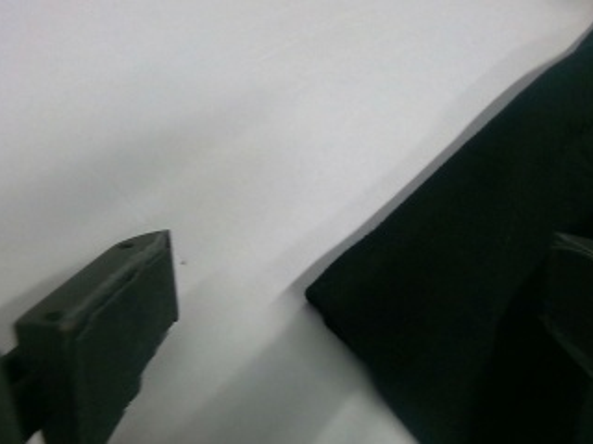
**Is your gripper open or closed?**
It is open.

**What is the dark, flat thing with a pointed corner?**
It looks like a piece of dark cloth.

**For the cloth at column 504, row 230 and the spot at pixel column 566, row 283, whose distance to the camera is larger?**
cloth at column 504, row 230

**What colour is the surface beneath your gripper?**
White or light grey.

**What's the distance from my viewpoint to the spot at pixel column 367, row 365 in cm?**
11.9

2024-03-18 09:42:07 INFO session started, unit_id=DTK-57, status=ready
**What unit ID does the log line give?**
DTK-57

**Range to the spot at pixel column 341, row 324 in cm?**
12.2

